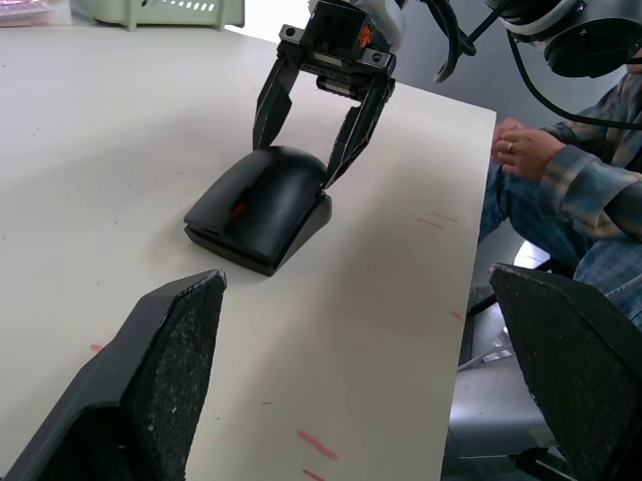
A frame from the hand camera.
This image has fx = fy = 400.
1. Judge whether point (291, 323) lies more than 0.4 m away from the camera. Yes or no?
No
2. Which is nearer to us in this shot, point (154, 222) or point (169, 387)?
Point (169, 387)
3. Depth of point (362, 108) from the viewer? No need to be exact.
Roughly 0.24 m
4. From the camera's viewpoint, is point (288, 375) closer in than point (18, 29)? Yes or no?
Yes
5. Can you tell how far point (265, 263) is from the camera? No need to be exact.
Roughly 0.20 m
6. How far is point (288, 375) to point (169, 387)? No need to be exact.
Roughly 0.10 m
